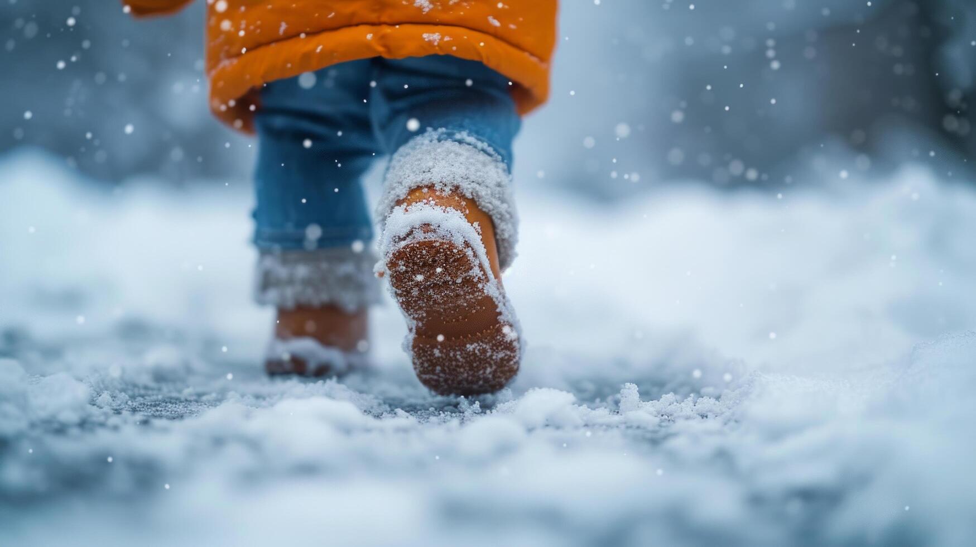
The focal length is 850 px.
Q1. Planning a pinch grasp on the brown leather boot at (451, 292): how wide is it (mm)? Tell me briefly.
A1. About 57 mm.

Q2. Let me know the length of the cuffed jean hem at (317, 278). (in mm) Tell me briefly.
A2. Around 91 mm long.

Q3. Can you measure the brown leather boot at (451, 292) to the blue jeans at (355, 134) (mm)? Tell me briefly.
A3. Straight line: 205 mm.

